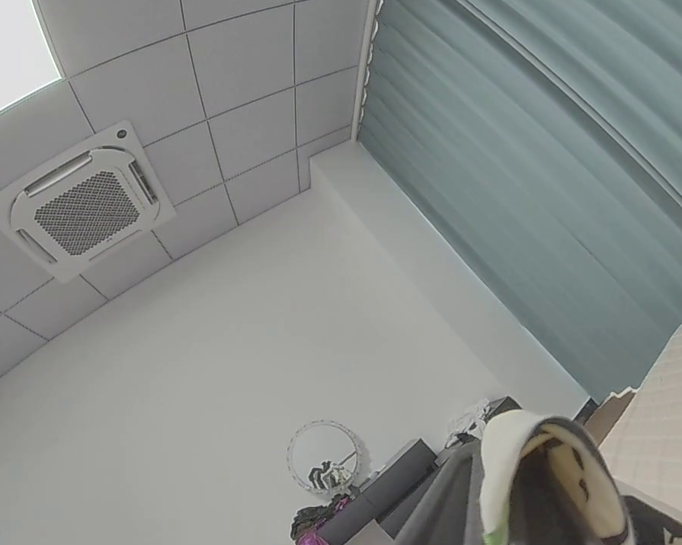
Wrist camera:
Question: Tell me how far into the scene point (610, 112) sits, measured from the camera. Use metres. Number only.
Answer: 1.277

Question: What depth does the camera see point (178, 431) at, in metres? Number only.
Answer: 2.833

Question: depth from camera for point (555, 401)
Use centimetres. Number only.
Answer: 244.7

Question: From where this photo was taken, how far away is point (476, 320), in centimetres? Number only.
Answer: 272.9

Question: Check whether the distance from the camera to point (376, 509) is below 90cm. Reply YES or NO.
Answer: NO

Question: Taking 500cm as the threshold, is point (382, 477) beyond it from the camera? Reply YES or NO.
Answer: NO

